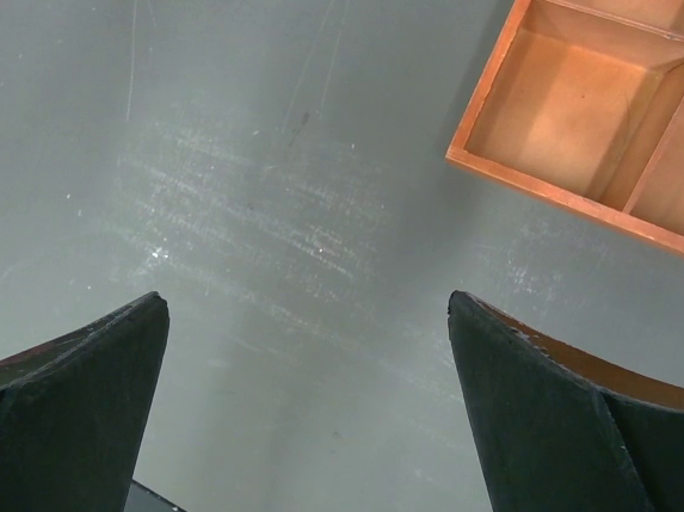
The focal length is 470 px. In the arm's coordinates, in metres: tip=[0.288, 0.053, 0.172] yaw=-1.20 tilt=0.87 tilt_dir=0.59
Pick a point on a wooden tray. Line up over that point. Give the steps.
Wooden tray: at (608, 105)
Going straight down, the gripper lands at: (374, 264)
Offset right in the image ≈ 0.132 m
Offset up in the image ≈ 0.094 m
Image right, in the arm's axes = (cos(yaw), sin(yaw)) = (cos(-1.20), sin(-1.20)) = (0.362, -0.932)
Image up, in the arm's axes = (-sin(yaw), cos(yaw)) = (0.932, 0.362)
Move = offset right × image right + offset up × image up = 0.132 × (0.362, -0.932) + 0.094 × (0.932, 0.362) = (0.135, -0.089) m
New position = tip + move = (0.288, 0.053) + (0.135, -0.089) = (0.423, -0.036) m
Distance to move = √(0.135² + (-0.089)²) = 0.162 m
Lined up to begin with (within 0.02 m)? 0.162 ≥ 0.02, so no
